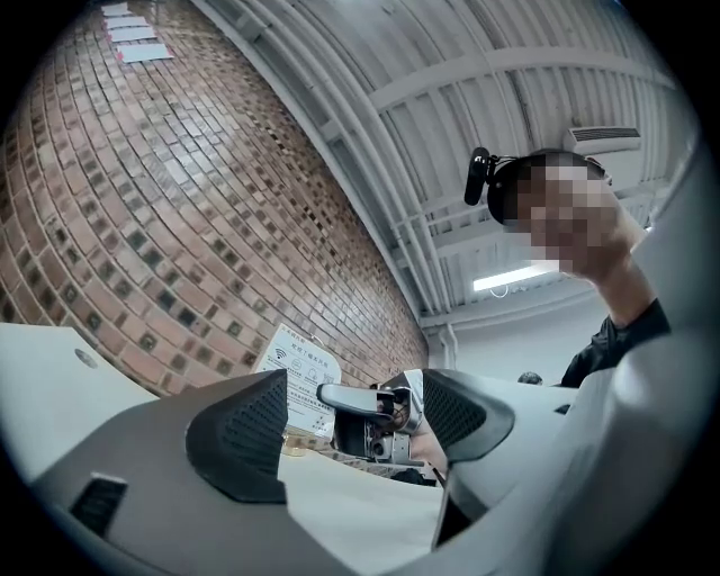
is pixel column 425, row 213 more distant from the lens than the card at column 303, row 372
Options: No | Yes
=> Yes
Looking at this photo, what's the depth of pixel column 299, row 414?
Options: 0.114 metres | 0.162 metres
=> 0.162 metres
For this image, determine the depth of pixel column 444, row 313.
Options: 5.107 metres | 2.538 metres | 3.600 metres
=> 2.538 metres
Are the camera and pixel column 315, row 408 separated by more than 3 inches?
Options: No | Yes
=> Yes
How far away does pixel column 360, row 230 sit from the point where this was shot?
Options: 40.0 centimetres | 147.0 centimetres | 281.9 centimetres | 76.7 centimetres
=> 147.0 centimetres
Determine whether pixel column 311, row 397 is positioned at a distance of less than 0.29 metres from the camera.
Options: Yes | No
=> Yes
